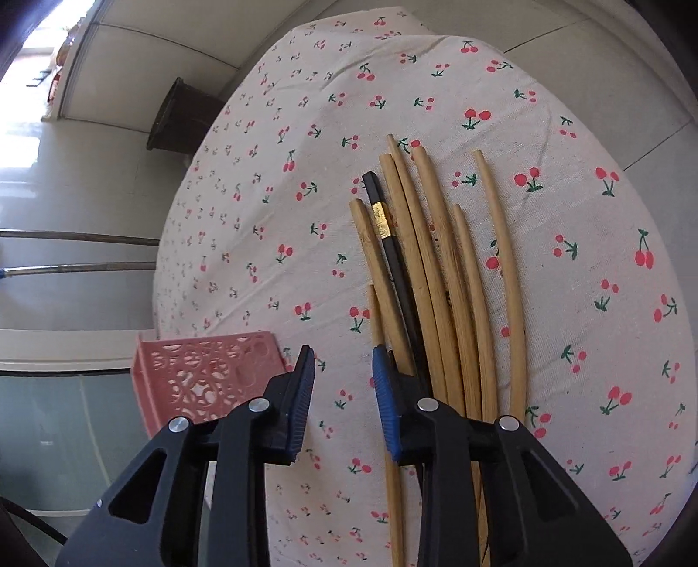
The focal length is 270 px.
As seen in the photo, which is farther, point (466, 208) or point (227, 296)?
point (227, 296)

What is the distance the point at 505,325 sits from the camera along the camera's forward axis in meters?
0.101

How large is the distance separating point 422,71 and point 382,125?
0.163 feet

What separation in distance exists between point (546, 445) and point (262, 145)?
285 millimetres

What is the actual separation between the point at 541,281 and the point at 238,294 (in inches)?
8.73

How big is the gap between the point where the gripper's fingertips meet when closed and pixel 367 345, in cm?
2.0

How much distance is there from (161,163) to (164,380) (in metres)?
0.992

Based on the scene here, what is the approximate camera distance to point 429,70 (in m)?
0.120

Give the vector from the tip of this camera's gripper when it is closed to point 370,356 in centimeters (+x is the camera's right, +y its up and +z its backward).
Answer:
(1.3, -0.1, -1.5)

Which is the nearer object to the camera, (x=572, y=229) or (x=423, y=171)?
(x=572, y=229)

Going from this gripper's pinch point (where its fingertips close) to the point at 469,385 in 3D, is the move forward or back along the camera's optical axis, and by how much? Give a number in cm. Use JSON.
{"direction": "back", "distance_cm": 2.3}

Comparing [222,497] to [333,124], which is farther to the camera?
[333,124]

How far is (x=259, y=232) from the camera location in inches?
7.92

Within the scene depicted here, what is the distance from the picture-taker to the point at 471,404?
0.105 metres

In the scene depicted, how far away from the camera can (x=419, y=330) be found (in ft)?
0.413

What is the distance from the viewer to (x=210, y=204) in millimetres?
262

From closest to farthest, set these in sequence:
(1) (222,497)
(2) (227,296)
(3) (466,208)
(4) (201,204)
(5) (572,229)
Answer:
(1) (222,497) < (5) (572,229) < (3) (466,208) < (2) (227,296) < (4) (201,204)

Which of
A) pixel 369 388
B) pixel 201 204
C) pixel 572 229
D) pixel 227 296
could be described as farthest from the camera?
pixel 201 204

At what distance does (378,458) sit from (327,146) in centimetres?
19.9

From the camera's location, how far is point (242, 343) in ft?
0.554

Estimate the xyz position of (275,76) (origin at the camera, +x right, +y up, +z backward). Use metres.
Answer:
(-0.070, 0.216, -0.205)

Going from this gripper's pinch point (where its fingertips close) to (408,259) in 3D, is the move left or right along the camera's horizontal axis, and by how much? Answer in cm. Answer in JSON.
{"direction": "right", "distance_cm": 3.0}

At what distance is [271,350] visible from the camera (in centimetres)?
18.4

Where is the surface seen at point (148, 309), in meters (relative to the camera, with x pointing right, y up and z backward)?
(-0.497, -0.055, -0.552)

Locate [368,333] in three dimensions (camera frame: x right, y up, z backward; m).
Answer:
(0.013, -0.025, -0.145)

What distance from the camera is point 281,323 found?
0.190m

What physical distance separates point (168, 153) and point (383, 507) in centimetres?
116.7
